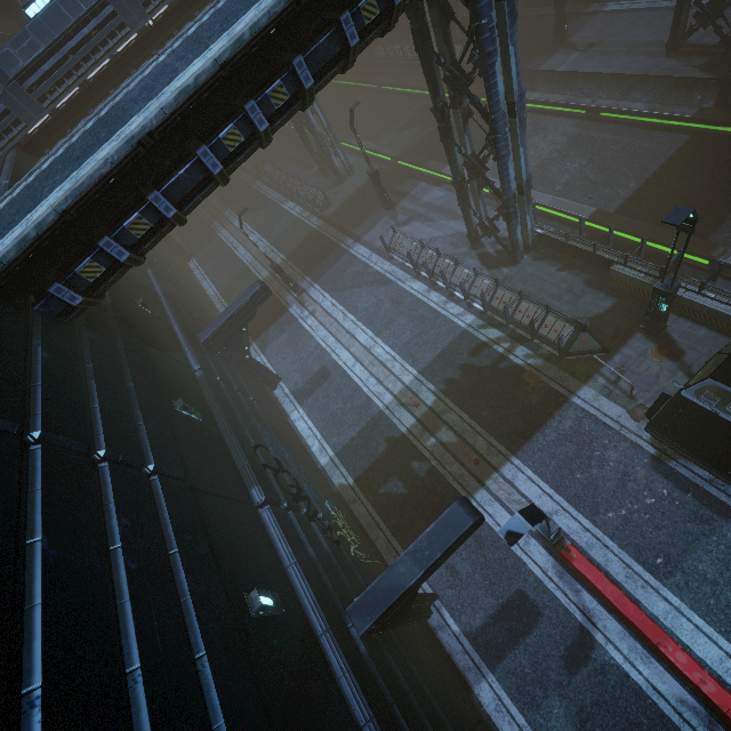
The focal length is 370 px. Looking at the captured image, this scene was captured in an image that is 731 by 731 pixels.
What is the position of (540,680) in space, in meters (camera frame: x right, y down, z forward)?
(4.68, 8.40, 9.76)

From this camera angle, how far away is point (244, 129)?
768 cm

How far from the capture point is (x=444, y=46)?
38.2 feet

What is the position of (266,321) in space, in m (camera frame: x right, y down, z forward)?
(-5.97, -2.66, 22.09)

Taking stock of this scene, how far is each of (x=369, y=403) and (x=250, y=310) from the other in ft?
21.5

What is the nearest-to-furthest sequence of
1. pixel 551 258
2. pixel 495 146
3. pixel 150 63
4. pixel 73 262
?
pixel 73 262 < pixel 150 63 < pixel 495 146 < pixel 551 258

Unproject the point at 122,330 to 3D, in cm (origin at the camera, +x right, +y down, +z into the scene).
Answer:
(-669, -96, 1007)

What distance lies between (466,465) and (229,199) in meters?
31.3

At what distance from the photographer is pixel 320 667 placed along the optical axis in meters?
6.39

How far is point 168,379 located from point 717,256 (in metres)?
19.1

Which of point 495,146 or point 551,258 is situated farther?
point 551,258

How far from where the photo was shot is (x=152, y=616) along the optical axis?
14.6ft

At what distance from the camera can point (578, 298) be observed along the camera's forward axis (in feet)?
47.0

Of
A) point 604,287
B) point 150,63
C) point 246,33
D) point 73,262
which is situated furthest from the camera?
point 604,287

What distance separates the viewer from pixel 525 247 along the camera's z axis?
16.2m

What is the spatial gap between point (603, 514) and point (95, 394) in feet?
43.9

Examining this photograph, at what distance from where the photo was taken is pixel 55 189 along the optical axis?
6.91m

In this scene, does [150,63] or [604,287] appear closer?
[150,63]

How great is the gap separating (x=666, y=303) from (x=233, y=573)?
46.1 ft

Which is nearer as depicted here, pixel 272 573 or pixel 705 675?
pixel 272 573

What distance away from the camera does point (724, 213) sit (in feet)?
47.8

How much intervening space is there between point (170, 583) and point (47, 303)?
20.3ft

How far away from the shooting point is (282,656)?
5.91 metres
